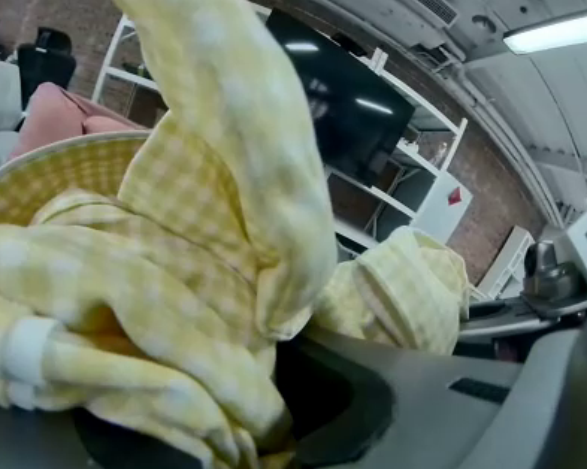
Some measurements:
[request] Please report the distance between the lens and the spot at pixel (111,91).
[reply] 154 centimetres
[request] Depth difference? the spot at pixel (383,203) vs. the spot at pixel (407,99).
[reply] 87 centimetres
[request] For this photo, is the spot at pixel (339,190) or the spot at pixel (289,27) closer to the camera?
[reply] The spot at pixel (289,27)
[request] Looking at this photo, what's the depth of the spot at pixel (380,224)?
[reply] 254 centimetres
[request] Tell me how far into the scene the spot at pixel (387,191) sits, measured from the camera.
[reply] 256 centimetres
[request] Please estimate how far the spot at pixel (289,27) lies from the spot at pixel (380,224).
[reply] 208 centimetres
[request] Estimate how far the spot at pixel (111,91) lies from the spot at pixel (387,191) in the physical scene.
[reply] 323 centimetres
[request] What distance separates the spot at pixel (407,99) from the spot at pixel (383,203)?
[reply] 116 centimetres
